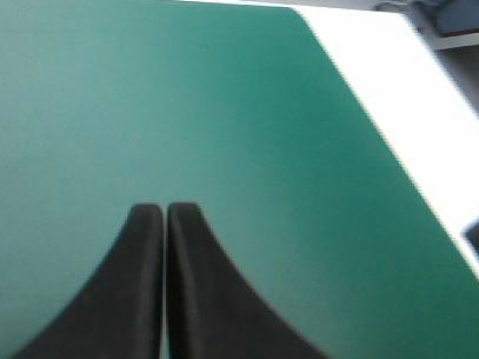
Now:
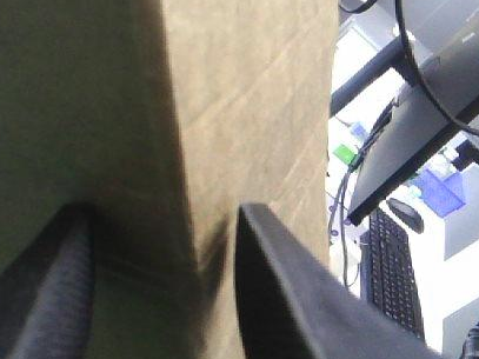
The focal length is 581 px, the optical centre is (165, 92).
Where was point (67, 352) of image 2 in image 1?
on the gripper
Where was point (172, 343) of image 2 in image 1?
out of view
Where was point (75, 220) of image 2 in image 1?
on the gripper
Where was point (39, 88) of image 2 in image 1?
out of view
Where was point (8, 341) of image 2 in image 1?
on the gripper
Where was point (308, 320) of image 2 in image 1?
on the gripper
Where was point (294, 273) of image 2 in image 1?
on the gripper
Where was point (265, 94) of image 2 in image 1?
out of view
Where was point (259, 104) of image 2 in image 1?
out of view
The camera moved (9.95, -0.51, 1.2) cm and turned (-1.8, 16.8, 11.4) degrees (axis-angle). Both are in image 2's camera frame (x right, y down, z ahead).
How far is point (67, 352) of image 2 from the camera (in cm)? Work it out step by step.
Same point in image 1: it moves with the camera, so can't triangulate
Estimated depth ≈ 9.3 cm
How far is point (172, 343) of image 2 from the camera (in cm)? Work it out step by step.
Same point in image 1: out of view, so can't triangulate
Estimated depth ≈ 12.1 cm
